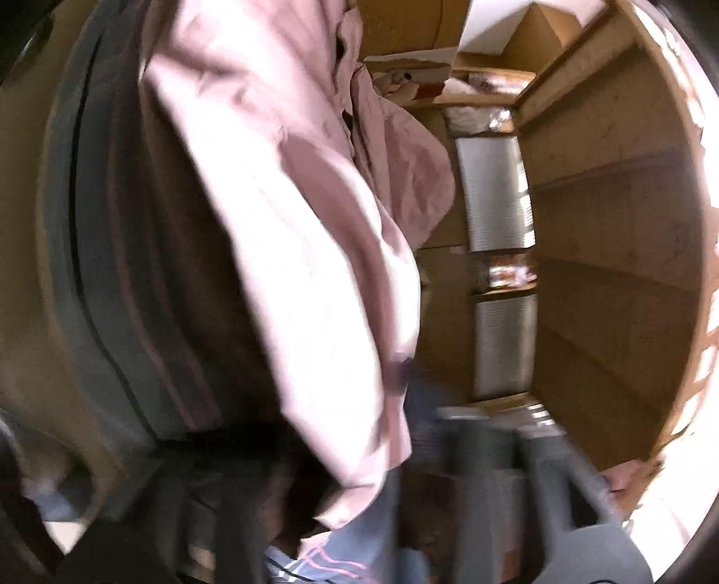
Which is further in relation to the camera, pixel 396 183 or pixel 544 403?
pixel 544 403

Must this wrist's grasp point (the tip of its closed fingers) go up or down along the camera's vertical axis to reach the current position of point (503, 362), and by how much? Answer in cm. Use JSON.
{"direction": "down", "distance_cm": 42.6}

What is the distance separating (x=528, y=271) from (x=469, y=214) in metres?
0.67

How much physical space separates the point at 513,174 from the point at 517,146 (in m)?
0.18

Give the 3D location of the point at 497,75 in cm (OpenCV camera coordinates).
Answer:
(87.7, -134.5, 115.1)

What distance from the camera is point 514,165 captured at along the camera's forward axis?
137.2cm

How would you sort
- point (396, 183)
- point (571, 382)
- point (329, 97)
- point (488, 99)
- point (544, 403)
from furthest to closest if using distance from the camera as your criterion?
point (544, 403), point (488, 99), point (571, 382), point (396, 183), point (329, 97)

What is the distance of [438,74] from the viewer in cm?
92.3

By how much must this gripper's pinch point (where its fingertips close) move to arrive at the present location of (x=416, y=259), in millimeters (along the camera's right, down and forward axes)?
(329, -215, 1360)

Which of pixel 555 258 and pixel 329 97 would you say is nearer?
pixel 329 97

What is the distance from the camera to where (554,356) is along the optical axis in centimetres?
124.2

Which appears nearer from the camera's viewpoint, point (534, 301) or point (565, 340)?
point (565, 340)

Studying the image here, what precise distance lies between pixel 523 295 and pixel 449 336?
54.8 cm

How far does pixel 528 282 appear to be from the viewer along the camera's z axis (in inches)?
63.97

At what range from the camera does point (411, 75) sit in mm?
911

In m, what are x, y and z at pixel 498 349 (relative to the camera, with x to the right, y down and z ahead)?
(0.907, 0.365, 1.572)

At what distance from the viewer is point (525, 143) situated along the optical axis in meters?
1.21

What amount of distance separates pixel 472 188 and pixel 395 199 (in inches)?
49.21

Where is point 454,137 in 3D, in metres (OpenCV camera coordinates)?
(0.580, -0.914, 1.382)

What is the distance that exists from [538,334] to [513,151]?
1142 mm

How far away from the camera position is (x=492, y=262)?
5.510ft

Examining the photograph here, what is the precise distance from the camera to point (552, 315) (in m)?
1.26

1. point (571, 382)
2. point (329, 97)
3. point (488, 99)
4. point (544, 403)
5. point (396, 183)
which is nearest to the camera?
point (329, 97)

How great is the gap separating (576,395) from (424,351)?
935mm

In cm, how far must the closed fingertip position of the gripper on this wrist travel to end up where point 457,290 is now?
148.6

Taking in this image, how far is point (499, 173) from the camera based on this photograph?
139.7cm

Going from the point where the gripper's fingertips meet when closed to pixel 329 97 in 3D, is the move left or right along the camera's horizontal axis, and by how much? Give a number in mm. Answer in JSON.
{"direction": "left", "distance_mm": 26}
